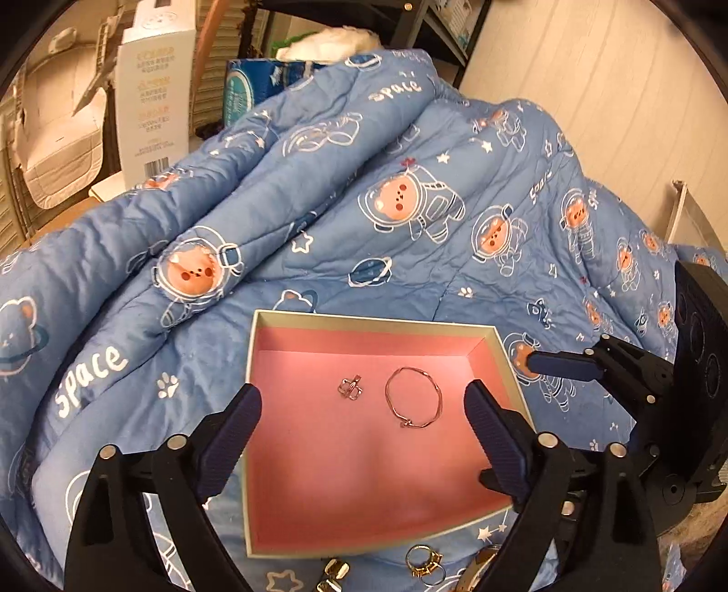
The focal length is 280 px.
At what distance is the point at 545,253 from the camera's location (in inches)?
14.61

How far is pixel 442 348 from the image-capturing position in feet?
0.797

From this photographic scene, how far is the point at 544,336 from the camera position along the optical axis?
315 mm

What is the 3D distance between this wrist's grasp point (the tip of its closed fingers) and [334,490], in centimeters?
9.1

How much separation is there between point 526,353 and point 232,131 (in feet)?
1.406

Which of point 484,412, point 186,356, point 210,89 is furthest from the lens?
point 210,89

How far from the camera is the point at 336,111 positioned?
0.895 ft

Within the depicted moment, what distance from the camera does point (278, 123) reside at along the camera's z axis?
0.267 m

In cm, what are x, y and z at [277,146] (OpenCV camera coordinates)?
(-9.4, -17.4, 25.8)

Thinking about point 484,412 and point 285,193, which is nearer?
point 484,412

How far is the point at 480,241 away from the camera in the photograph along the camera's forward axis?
31.5 cm

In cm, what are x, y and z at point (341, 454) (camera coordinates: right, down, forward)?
(-1.5, 10.2, 17.3)

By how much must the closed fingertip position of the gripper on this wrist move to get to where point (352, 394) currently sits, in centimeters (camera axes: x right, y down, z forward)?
(-0.8, 3.2, 7.5)

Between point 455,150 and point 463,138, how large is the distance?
36 mm

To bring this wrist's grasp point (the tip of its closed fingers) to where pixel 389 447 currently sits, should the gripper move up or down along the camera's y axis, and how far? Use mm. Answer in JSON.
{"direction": "down", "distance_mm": 68}

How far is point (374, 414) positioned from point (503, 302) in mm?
238

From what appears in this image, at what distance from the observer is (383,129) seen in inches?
9.69

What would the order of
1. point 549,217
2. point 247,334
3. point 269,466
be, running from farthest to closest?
point 549,217, point 247,334, point 269,466

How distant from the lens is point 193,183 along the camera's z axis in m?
0.191

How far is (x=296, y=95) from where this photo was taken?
0.259 m

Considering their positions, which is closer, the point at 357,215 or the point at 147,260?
the point at 147,260

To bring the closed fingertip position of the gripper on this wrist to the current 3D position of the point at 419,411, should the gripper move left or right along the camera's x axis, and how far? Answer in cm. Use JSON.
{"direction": "right", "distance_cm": 4.5}

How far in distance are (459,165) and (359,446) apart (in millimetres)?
275

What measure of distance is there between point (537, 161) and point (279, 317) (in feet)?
1.196

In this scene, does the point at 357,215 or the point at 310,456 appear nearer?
the point at 310,456

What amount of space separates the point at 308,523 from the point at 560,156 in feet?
1.694

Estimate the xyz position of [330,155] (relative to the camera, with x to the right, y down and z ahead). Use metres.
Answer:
(-0.030, -0.135, 0.222)
